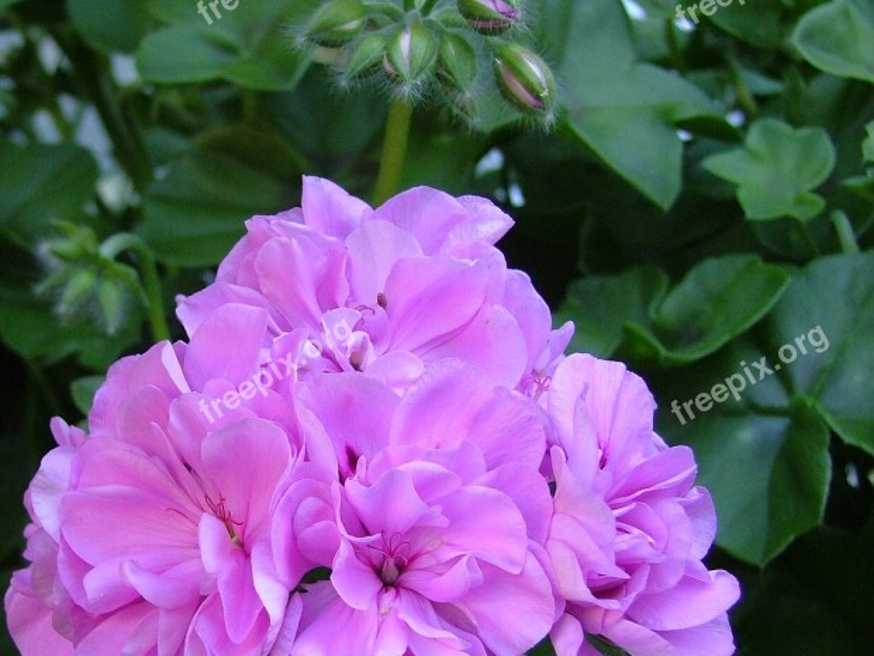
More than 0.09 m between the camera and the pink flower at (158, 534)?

yes

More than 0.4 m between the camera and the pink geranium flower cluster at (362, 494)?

no

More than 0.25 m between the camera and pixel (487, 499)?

no

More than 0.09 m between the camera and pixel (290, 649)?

yes

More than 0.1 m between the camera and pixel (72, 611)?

yes

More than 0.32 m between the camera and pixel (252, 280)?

no

